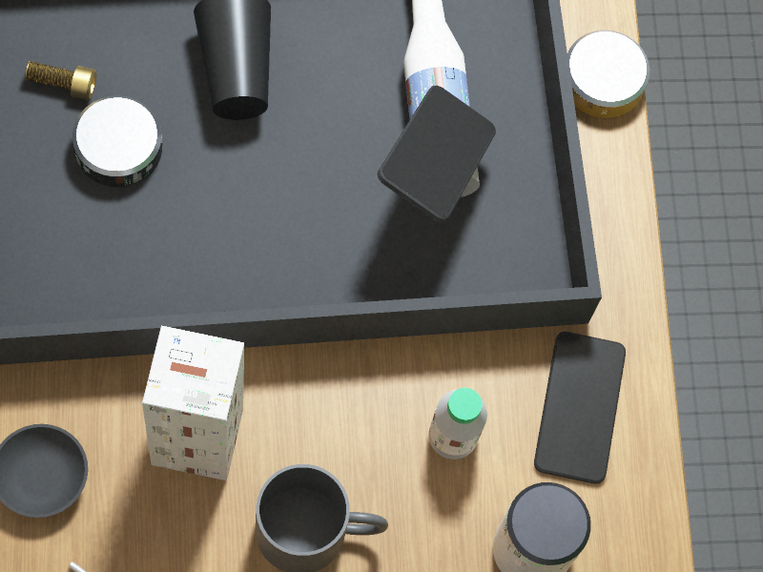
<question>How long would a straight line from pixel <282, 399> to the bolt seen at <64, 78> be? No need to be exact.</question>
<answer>0.4 m.</answer>
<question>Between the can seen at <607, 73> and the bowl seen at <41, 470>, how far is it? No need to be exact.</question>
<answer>0.7 m.</answer>
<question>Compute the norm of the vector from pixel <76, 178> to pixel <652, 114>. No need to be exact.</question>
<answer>1.3 m.</answer>
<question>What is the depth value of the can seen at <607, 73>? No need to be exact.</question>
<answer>2.0 m.</answer>
